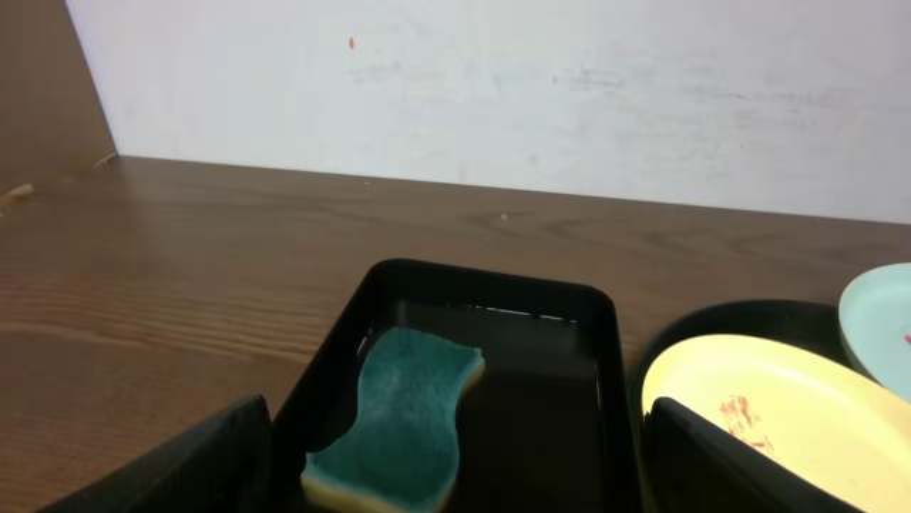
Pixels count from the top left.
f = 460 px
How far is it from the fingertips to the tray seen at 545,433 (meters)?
Something like 0.210 m.
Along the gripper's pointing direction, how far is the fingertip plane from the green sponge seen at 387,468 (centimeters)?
Looks like 9.2 cm.
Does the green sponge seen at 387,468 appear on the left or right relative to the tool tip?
From what I can see, left.
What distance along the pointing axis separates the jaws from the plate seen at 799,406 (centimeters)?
16.1 cm or so.
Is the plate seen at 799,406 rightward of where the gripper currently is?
Yes.
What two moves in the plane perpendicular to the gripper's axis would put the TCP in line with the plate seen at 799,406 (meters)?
Move the gripper 0.228 m right and 0.152 m down.
